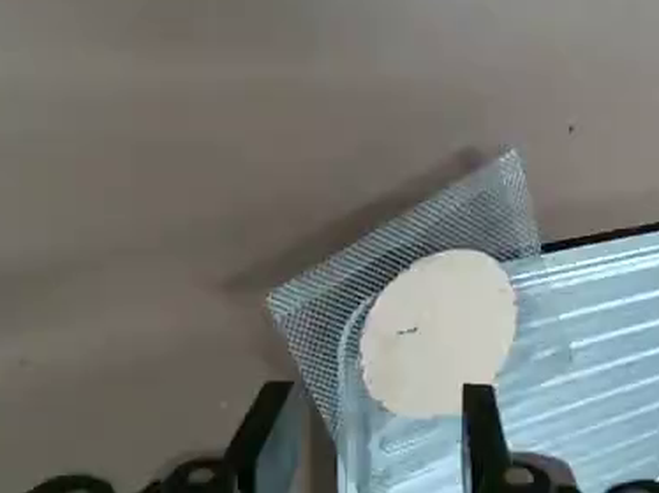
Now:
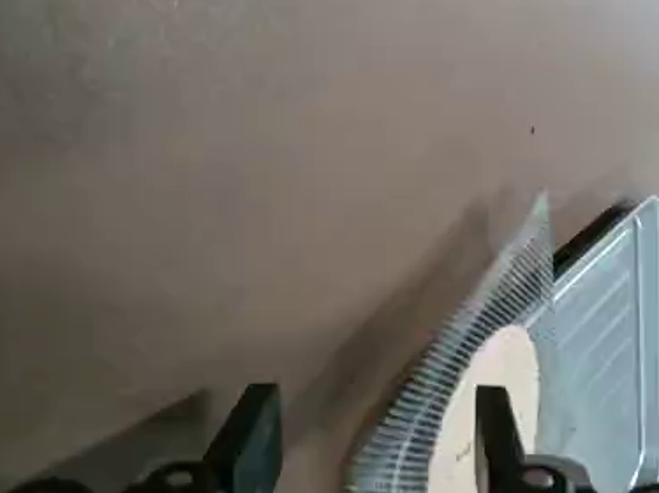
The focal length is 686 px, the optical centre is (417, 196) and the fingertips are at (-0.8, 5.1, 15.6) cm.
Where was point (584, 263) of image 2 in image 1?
[606, 250]
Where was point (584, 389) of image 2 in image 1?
[592, 366]
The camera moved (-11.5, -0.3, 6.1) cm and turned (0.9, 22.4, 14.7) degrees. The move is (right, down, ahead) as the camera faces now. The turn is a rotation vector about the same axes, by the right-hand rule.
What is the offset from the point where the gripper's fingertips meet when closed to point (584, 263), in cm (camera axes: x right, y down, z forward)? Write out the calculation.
In image 1: (606, 250)
Lens distortion: small
Corrected for the turn = (606, 250) rotated by (-0.9, -22.4, -14.7) degrees = (344, 245)
Parallax in x = 344 - 584 = -240 px
Pixels from centre = 344 - 417 = -73 px
Depth = (focal length * move right - pixels from centre * move ahead) / parallax = (686 * (-11.5) - (-73) * 6.1) / (-240) = (-7889 - (-445.3)) / (-240) = -7443.7 / (-240) = 31.0 cm
Right of the camera = (x - centre x) * depth / focal length = (584 - 417) * 31.0 / 686 = 7.5 cm
Down from the camera = (y - centre y) * depth / focal length = (263 - 196) * 31.0 / 686 = 3.0 cm
From the fingertips = (right, down, depth) - fingertips = (7.5, 3.0, 31.0) - (-0.8, 5.1, 15.6) = (8.3, -2.1, 15.4) cm
Between the fingers? no
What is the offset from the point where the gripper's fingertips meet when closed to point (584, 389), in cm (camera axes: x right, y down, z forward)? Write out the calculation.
In image 1: (592, 366)
Lens distortion: small
Corrected for the turn = (592, 366) rotated by (-0.9, -22.4, -14.7) degrees = (360, 357)
Parallax in x = 360 - 584 = -224 px
Pixels from centre = 360 - 417 = -57 px
Depth = (focal length * move right - pixels from centre * move ahead) / parallax = (686 * (-11.5) - (-57) * 6.1) / (-224) = (-7889 - (-347.7)) / (-224) = -7541.3 / (-224) = 33.7 cm
Right of the camera = (x - centre x) * depth / focal length = (584 - 417) * 33.7 / 686 = 8.2 cm
Down from the camera = (y - centre y) * depth / focal length = (389 - 196) * 33.7 / 686 = 9.5 cm
From the fingertips = (right, down, depth) - fingertips = (8.2, 9.5, 33.7) - (-0.8, 5.1, 15.6) = (9.0, 4.4, 18.1) cm
Between the fingers? no
